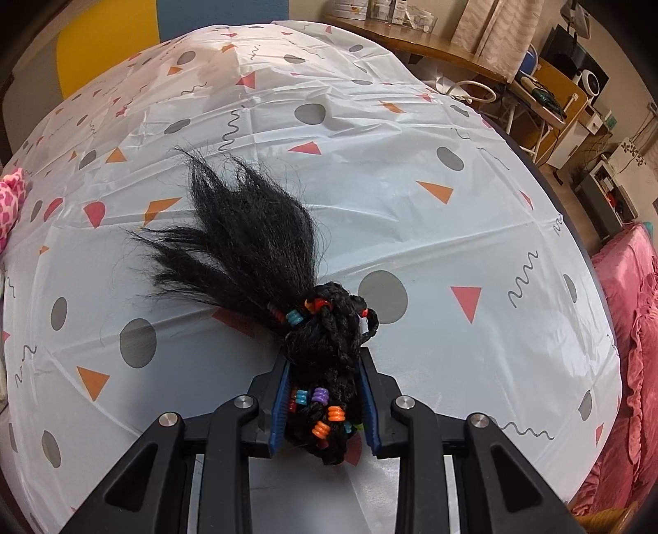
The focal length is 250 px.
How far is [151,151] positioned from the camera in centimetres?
18.9

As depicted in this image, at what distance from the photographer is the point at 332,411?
8.8cm

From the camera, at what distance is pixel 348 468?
0.113 meters

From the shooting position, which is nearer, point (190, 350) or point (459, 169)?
point (190, 350)

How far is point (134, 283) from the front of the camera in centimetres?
14.3

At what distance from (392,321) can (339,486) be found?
0.105 m

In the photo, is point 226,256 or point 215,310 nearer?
point 226,256

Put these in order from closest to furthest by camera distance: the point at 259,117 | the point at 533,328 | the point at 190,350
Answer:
the point at 190,350 → the point at 533,328 → the point at 259,117

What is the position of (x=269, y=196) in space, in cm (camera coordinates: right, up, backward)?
(-2.6, 4.2, -11.1)

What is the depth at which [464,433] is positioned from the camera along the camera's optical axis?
60 mm

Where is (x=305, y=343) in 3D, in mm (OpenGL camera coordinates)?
(-7, -23, -98)

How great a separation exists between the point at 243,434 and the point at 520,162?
16.22 inches

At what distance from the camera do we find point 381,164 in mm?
198

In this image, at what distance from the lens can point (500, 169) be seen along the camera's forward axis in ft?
0.739

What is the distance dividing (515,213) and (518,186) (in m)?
0.059

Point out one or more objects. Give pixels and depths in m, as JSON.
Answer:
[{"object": "tablecloth", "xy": [411, 143], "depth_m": 0.215}]

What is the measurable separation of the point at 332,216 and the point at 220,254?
89 millimetres

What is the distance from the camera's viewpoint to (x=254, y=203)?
110 mm
